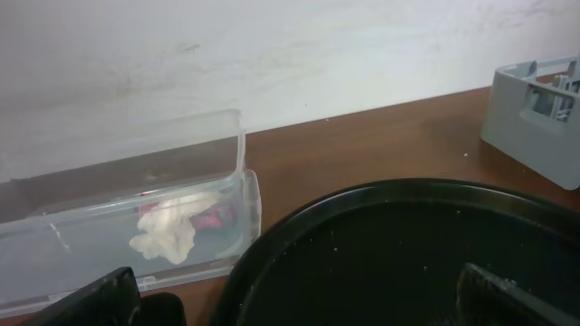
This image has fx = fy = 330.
(1) Roughly how far is the point at (309, 140) from the point at (448, 232) in the actual scene, in cm?
Solution: Approx. 30 cm
(2) Tell me the distance from the camera to the point at (309, 140). I need it in cm.
Solution: Approx. 57 cm
(3) How much is the distance from the point at (470, 291) to the point at (358, 200), in cm?
Solution: Approx. 30 cm
(4) The point at (231, 216) nearer to the lens than the point at (133, 58)? Answer yes or no.
Solution: Yes
